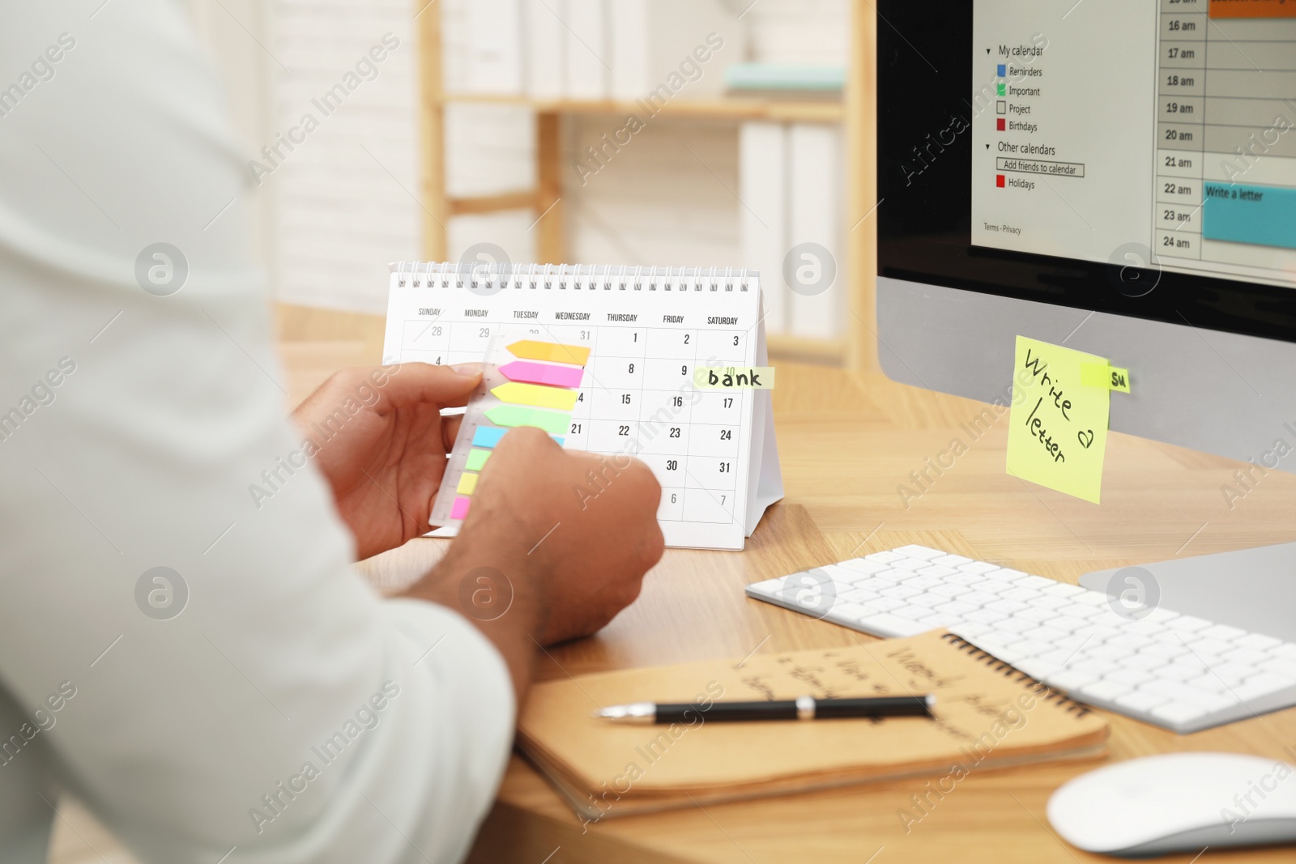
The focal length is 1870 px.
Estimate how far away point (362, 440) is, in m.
1.00
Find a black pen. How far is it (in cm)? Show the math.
Pixel: (773, 712)
Edge pixels: (594, 714), (933, 704)
Apparent span = sqrt((933 - 594)**2 + (714 - 704)**2) = 339 px
True span ~ 14.4 cm
Distance from the camera = focal length * true span / apparent span = 1870 * 14.4 / 339 = 79.4 cm
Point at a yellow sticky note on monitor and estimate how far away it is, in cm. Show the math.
Pixel: (1058, 420)
Edge pixels: (1045, 342), (1069, 494)
Apparent span = sqrt((1069 - 1045)**2 + (494 - 342)**2) = 154 px
True span ~ 8.1 cm
Distance from the camera = focal length * true span / apparent span = 1870 * 8.1 / 154 = 98.4 cm
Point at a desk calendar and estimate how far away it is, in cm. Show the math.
Pixel: (625, 372)
Edge pixels: (399, 263), (777, 457)
Apparent span = sqrt((777 - 399)**2 + (457 - 263)**2) = 425 px
True span ~ 23.6 cm
Distance from the camera = focal length * true span / apparent span = 1870 * 23.6 / 425 = 103.8 cm
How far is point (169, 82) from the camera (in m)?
0.68
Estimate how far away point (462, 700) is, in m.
0.76
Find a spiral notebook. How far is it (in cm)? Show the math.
Pixel: (799, 749)
Edge pixels: (518, 744), (1094, 712)
Apparent span = sqrt((1094 - 518)**2 + (744 - 712)**2) = 577 px
True span ~ 24.1 cm
Distance from the camera = focal length * true span / apparent span = 1870 * 24.1 / 577 = 78.1 cm
